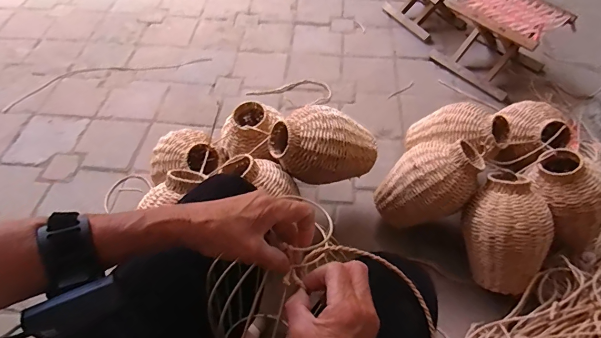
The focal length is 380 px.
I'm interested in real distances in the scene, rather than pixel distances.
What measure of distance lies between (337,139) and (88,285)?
1.903 feet

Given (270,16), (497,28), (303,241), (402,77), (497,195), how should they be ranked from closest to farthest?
(303,241), (497,195), (497,28), (402,77), (270,16)

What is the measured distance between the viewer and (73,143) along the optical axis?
1190mm

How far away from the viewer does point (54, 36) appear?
1551mm

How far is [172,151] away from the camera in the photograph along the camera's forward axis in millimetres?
851

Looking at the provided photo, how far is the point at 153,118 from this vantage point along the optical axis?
1246 millimetres

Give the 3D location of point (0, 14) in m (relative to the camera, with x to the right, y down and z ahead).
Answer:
(-1.325, -0.682, 1.647)

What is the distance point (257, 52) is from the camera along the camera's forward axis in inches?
57.91

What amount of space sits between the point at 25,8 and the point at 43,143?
89.2 centimetres

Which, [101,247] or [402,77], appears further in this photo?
[402,77]

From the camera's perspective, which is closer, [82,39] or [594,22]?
[82,39]

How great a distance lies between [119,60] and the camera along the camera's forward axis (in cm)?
143.8

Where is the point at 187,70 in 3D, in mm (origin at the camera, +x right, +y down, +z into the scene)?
(-426, -372, 1412)

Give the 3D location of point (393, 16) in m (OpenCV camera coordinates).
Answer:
(0.407, -0.671, 1.643)

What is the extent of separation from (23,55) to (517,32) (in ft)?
5.89

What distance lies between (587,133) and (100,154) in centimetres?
158.6

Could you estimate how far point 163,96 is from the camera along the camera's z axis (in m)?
1.32

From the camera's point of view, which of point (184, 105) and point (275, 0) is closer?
point (184, 105)

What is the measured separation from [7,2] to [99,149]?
3.616 feet

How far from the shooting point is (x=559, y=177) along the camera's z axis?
846 mm

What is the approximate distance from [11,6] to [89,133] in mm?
980

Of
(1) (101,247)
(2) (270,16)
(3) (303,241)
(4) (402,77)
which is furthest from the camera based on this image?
(2) (270,16)

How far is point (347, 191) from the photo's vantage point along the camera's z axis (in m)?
1.08
